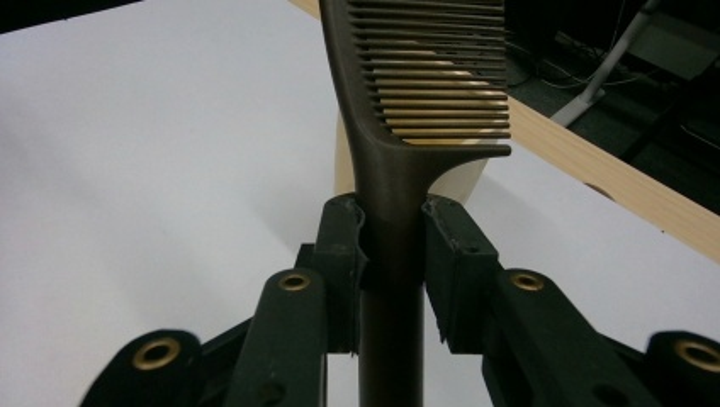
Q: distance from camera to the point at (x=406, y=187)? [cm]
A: 8.1
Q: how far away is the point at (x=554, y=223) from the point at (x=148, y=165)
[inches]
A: 13.5
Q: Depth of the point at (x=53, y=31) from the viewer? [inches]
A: 16.1
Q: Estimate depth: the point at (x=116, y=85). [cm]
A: 36.5
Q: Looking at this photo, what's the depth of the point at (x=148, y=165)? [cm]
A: 30.7
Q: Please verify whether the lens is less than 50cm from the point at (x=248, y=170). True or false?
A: True.
